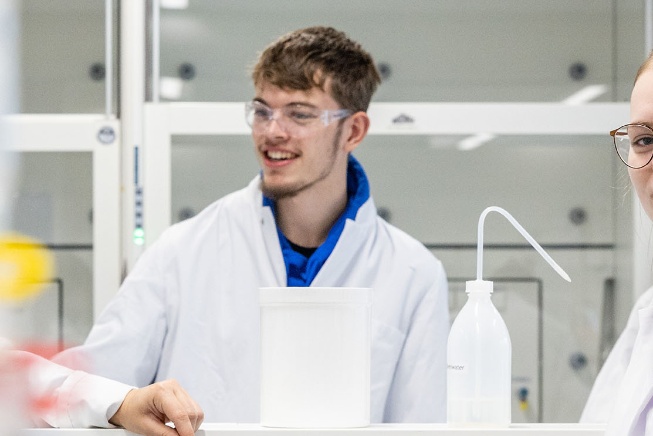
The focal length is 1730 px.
**What is the true 3D distance from the spot at (347, 355) to the plastic wash bottle at (482, 348) (m)? Number only.**
0.17

**Which has the larger distance to the camera, the spot at (110, 434) or the spot at (4, 284)?**
spot at (110, 434)

**Depth estimate for the plastic wash bottle at (482, 348), please. Measure in m. Number only.**
2.13

**Find the depth of the spot at (347, 355). Measure in m. Number only.**
2.10

